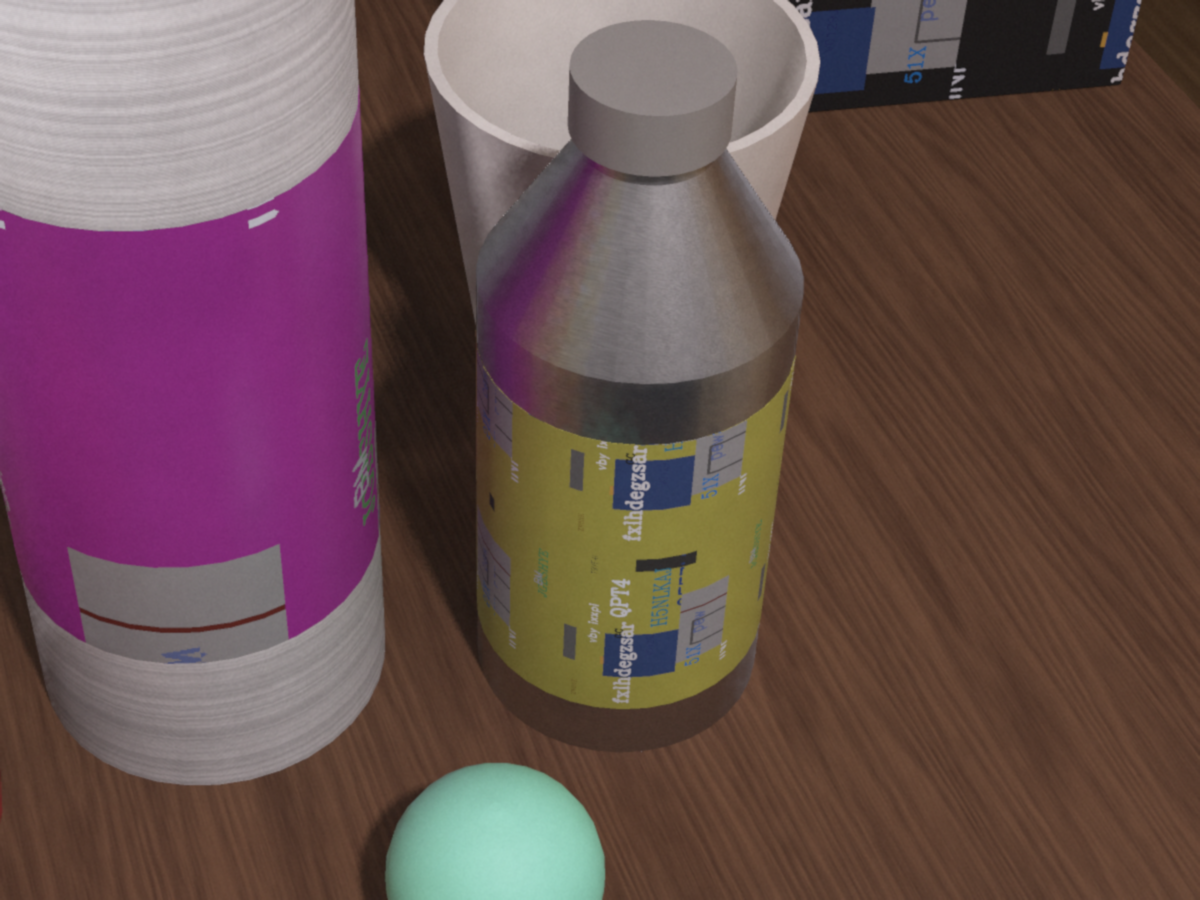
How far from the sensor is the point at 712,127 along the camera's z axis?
15.05 inches

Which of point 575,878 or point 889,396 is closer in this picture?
point 575,878

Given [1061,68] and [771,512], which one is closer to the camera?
[771,512]

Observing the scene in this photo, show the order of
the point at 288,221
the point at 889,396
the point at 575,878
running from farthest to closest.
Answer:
1. the point at 889,396
2. the point at 575,878
3. the point at 288,221

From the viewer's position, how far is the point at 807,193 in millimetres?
618

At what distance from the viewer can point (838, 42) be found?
2.067 feet

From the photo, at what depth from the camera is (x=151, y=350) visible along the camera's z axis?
37.6cm

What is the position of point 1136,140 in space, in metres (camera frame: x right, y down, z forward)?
(0.159, -0.092, 0.643)

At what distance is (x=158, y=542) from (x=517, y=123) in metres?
0.18

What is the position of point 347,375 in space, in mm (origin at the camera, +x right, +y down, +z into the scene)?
(-48, -14, 411)

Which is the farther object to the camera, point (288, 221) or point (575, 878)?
point (575, 878)

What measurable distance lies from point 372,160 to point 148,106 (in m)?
0.28

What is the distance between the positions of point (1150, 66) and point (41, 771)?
40.3cm

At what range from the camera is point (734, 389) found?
40.5 centimetres

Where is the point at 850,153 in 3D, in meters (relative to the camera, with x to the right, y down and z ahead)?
(0.073, -0.087, 0.633)

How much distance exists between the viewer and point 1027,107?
0.65 meters

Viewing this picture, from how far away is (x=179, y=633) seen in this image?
42.7 centimetres

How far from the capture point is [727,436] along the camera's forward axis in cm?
41.3

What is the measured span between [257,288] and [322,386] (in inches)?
1.31

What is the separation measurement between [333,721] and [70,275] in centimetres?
13.9

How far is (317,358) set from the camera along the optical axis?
0.40 metres

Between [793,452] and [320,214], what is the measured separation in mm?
195

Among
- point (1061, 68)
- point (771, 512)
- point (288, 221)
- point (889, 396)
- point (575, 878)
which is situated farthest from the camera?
point (1061, 68)
